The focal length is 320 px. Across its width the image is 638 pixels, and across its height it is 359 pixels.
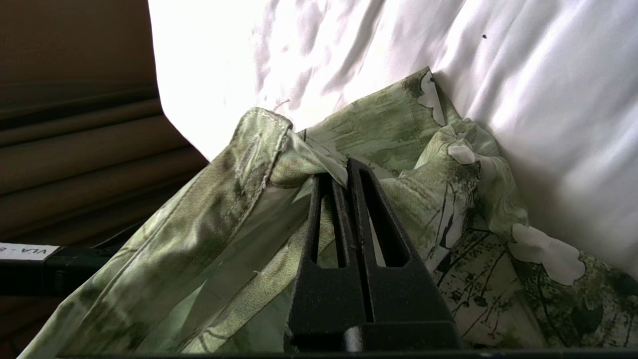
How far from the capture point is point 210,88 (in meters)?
0.49

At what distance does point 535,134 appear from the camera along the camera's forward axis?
0.690ft

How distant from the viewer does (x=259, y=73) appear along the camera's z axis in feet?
1.33

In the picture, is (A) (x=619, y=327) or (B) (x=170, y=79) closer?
(A) (x=619, y=327)

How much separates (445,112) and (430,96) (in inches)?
0.66

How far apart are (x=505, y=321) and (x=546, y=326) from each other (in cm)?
2.3

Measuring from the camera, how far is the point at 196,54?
0.49 meters

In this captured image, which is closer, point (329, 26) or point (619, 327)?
point (619, 327)

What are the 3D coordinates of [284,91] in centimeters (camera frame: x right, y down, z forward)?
(-4.2, -10.4, 38.1)

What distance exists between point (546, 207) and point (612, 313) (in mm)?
71

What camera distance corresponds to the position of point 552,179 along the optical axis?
0.22 meters

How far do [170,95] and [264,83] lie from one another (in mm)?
304

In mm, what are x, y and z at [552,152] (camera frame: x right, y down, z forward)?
(150, -18, 210)

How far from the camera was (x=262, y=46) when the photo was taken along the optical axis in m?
0.38

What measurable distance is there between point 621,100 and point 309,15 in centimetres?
25.6

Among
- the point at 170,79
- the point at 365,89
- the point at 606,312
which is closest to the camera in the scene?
the point at 606,312

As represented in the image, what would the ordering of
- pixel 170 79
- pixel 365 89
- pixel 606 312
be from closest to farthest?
1. pixel 606 312
2. pixel 365 89
3. pixel 170 79

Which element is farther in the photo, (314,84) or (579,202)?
(314,84)

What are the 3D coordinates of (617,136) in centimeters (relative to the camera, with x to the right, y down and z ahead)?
(17.3, -2.5, 18.9)

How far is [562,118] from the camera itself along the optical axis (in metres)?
0.20

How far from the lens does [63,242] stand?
1.21 metres

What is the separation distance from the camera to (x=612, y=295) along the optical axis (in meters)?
0.19

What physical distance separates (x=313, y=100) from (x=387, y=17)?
11.8cm
